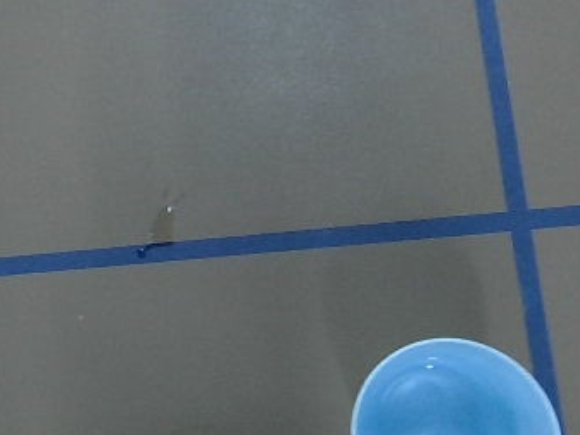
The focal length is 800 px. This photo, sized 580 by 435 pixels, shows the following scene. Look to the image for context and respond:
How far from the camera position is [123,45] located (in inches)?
17.26

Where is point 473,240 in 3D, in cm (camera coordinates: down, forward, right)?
(1.2, 41.0, 9.1)

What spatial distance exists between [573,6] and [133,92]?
0.237m

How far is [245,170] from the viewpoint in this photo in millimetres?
421

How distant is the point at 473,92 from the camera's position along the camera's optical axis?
425 millimetres

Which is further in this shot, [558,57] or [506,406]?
[558,57]

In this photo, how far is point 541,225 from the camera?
0.410 meters

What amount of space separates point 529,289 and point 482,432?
7.4 cm

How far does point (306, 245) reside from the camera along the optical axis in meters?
0.412

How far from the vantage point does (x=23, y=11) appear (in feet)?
1.461

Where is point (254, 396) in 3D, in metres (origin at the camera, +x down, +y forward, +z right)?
(0.089, 0.397, -0.018)

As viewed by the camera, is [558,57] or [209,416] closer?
[209,416]

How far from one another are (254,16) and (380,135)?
0.097m

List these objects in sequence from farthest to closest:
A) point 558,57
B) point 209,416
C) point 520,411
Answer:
point 558,57 > point 209,416 > point 520,411

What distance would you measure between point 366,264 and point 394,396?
66 millimetres

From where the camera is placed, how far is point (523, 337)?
0.400 meters

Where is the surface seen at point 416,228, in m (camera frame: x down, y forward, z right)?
(0.006, 0.412, 0.064)

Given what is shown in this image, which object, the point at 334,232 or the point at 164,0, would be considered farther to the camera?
the point at 164,0

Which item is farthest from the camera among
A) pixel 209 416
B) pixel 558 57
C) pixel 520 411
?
pixel 558 57

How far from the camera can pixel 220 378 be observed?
39.9 centimetres

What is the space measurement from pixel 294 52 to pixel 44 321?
0.196 m

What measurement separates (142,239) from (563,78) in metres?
0.233

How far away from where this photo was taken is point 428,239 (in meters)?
0.410
